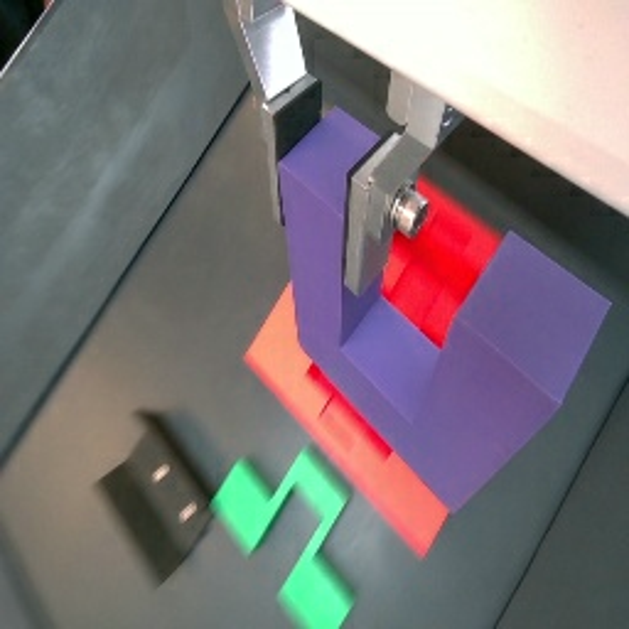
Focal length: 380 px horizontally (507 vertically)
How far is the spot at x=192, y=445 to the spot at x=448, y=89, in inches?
18.0 in.
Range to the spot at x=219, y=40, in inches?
20.7 in.
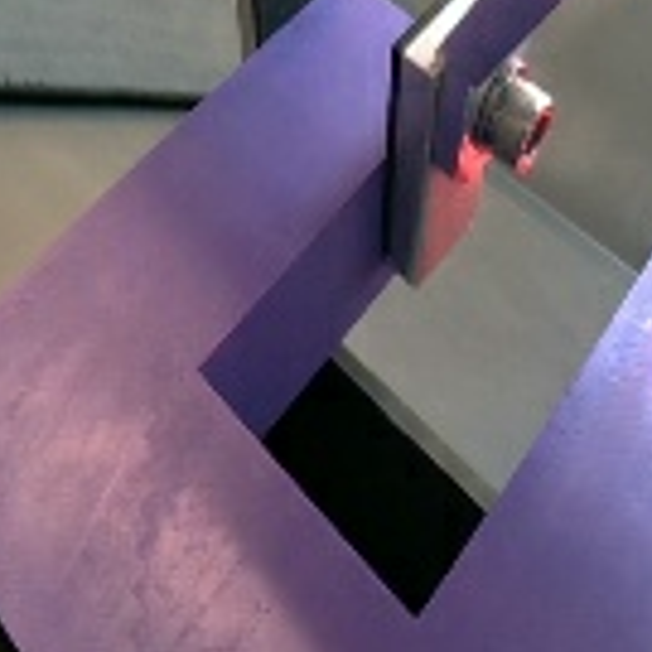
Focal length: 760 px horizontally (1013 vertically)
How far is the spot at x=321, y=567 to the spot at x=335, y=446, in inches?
2.1 in.
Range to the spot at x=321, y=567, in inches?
3.8 in.
